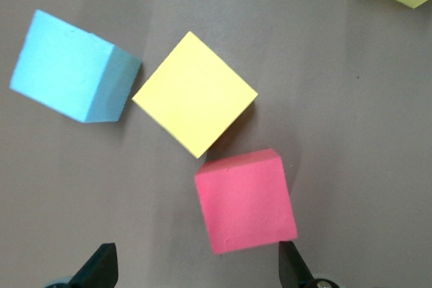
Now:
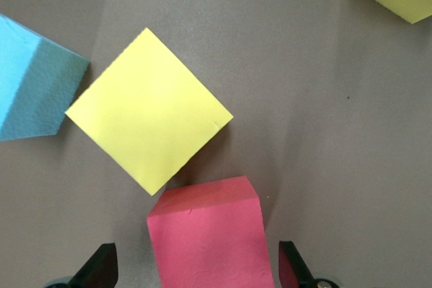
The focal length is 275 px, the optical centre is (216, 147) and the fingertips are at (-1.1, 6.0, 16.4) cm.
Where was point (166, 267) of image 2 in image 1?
[209, 214]
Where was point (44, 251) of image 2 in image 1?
[112, 214]
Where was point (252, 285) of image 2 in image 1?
[278, 228]
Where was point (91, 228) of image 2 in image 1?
[147, 195]
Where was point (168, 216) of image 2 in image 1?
[210, 174]
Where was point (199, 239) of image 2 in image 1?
[235, 192]
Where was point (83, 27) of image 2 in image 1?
[136, 35]
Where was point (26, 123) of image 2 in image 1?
[101, 110]
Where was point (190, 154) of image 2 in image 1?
[227, 124]
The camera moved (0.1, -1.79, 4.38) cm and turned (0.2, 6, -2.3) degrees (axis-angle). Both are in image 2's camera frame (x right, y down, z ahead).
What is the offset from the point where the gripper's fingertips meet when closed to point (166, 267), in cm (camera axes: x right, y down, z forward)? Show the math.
Match in image 1: (209, 214)
Lens distortion: small
Corrected for the turn = (209, 214) rotated by (-0.2, -6, 2.3) degrees = (177, 215)
Disparity in y = 215 - 267 = -52 px
Pixels from centre = 215 - 147 = 68 px
Depth = (focal length * move down - pixels from centre * move ahead) / disparity = (275 * (-1.79) - 68 * 4.38) / (-52) = (-492.25 - 297.84) / (-52) = -790.09 / (-52) = 15.2 cm
Right of the camera = (x - centre x) * depth / focal length = (166 - 216) * 15.2 / 275 = -2.8 cm
Down from the camera = (y - centre y) * depth / focal length = (267 - 147) * 15.2 / 275 = 6.6 cm
From the fingertips = (right, down, depth) - fingertips = (-2.8, 6.6, 15.2) - (-1.1, 6.0, 16.4) = (-1.7, 0.6, -1.2) cm
Between the fingers? yes
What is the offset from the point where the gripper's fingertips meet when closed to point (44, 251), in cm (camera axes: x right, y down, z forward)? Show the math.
Match in image 1: (112, 214)
Lens distortion: small
Corrected for the turn = (112, 214) rotated by (-0.2, -6, 2.3) degrees = (75, 213)
Disparity in y = 213 - 251 = -38 px
Pixels from centre = 213 - 147 = 66 px
Depth = (focal length * move down - pixels from centre * move ahead) / disparity = (275 * (-1.79) - 66 * 4.38) / (-38) = (-492.25 - 289.08) / (-38) = -781.33 / (-38) = 20.6 cm
Right of the camera ~ -13.0 cm
Down from the camera ~ 7.9 cm
From the fingertips = (right, down, depth) - fingertips = (-13.0, 7.9, 20.6) - (-1.1, 6.0, 16.4) = (-11.9, 1.9, 4.2) cm
Between the fingers? no
